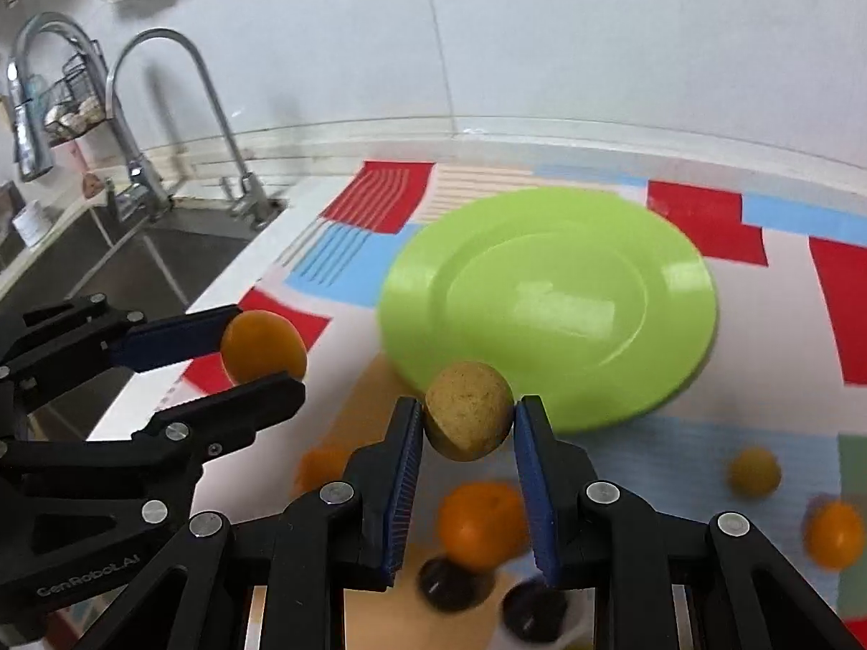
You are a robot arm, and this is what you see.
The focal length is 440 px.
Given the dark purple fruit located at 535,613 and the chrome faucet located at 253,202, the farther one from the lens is the chrome faucet.
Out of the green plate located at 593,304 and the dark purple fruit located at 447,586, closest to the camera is the dark purple fruit.
